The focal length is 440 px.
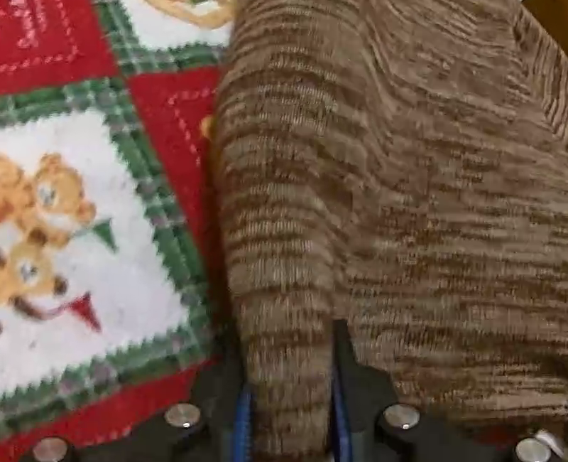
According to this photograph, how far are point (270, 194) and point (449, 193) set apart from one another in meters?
0.08

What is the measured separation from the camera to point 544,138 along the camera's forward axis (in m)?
0.18

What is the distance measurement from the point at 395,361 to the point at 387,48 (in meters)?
0.12

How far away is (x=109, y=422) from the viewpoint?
0.10 metres

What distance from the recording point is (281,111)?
0.12 metres

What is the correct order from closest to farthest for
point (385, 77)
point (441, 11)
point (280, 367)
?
point (280, 367), point (385, 77), point (441, 11)

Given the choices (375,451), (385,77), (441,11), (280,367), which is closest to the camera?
(375,451)

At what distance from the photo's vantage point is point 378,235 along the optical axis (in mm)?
146

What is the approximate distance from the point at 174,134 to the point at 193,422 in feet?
0.34

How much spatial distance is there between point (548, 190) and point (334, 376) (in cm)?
13.3

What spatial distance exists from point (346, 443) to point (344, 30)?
0.12 metres

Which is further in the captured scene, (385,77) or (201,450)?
(385,77)

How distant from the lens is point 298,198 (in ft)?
0.36

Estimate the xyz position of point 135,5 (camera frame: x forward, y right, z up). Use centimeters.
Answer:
(16.4, -6.5, 9.8)

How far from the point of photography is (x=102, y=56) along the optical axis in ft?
0.48

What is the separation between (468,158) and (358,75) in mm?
65

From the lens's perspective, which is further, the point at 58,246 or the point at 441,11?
the point at 441,11

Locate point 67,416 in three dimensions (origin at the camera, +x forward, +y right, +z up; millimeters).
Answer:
(99, -58, -50)

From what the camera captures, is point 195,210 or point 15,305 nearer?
point 15,305

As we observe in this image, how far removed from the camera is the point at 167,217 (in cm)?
13.6

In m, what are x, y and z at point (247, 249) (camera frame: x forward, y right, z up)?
(0.107, -0.009, -0.005)

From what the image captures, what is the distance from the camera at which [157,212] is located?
0.14 meters

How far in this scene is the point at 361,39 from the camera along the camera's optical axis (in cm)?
13.8
